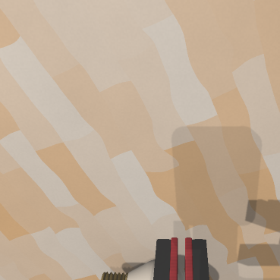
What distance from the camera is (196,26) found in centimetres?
9.7

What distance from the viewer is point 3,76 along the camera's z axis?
11.4 cm

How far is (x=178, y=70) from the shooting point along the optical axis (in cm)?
10.5

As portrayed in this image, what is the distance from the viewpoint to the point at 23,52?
0.109 meters

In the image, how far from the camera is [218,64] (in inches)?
4.01

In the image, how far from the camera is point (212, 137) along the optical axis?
0.384 feet

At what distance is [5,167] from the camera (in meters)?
0.136

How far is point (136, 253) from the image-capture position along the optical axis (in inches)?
6.18
